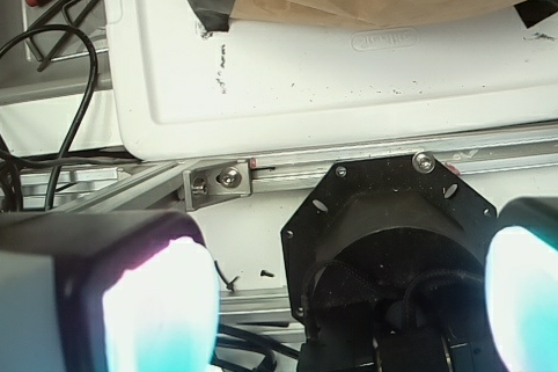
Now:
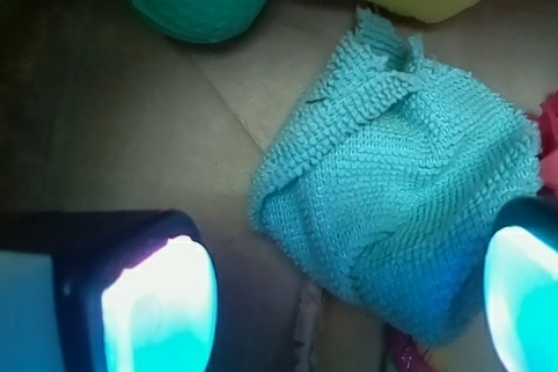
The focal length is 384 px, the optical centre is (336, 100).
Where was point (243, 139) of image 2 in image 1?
out of view
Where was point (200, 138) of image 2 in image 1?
out of view
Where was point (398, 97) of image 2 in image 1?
out of view
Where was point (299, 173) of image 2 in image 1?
out of view
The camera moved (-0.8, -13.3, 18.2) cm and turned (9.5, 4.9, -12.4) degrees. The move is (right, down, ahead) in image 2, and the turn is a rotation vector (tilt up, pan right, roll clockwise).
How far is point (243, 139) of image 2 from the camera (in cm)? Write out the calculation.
Same point in image 1: out of view, so can't triangulate
Depth ≈ 12.1 cm
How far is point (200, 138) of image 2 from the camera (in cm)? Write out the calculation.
Same point in image 1: out of view, so can't triangulate
Depth ≈ 11.9 cm
